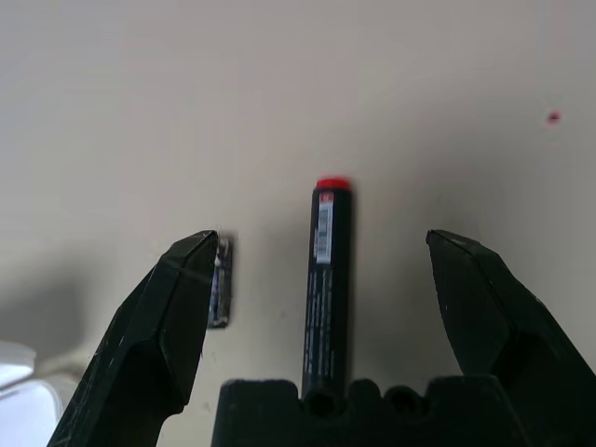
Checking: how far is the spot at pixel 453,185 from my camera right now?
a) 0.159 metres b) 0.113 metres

a

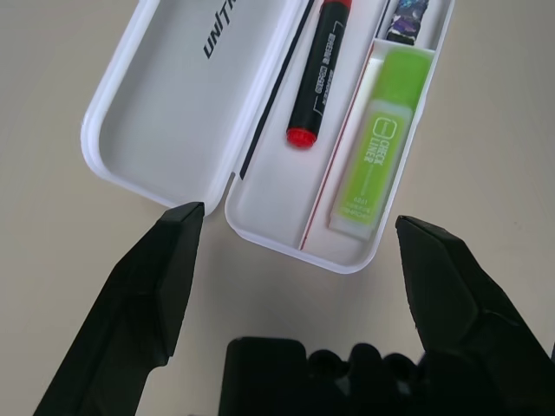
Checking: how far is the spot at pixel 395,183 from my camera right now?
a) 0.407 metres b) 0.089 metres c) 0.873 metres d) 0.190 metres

d

